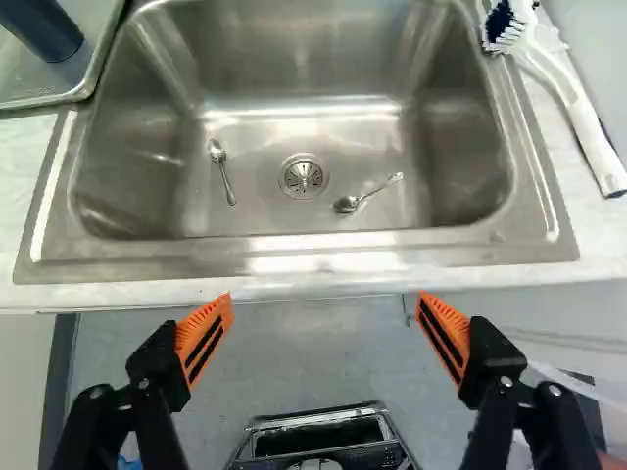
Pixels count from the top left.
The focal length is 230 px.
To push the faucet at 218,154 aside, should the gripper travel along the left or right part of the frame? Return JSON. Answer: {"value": "left"}
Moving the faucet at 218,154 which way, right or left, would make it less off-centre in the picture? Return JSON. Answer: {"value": "right"}
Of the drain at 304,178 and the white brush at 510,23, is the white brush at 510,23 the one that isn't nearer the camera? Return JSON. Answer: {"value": "no"}
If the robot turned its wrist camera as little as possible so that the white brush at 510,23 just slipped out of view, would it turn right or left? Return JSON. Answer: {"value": "left"}
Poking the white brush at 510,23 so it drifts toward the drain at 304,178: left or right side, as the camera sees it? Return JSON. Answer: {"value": "right"}
